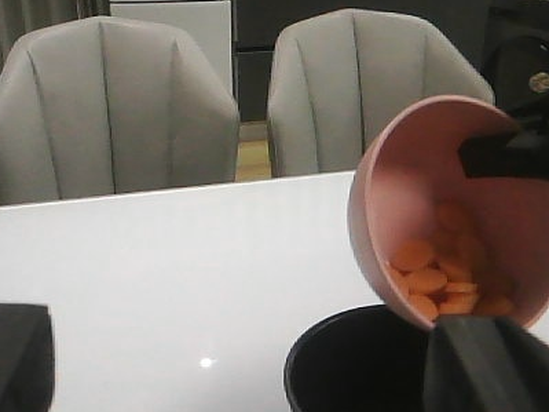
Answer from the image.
- Euclidean the surface at (x=351, y=159)–the surface at (x=61, y=138): 0.6 m
- the surface at (x=108, y=327) camera range: 0.6 m
- the surface at (x=523, y=219)–the surface at (x=450, y=80) distance: 1.0 m
- distance from camera to the surface at (x=351, y=159): 1.4 m
- which nearer the surface at (x=450, y=80) or the surface at (x=328, y=239): the surface at (x=328, y=239)
- front-most of the surface at (x=523, y=219), the surface at (x=61, y=138): the surface at (x=523, y=219)
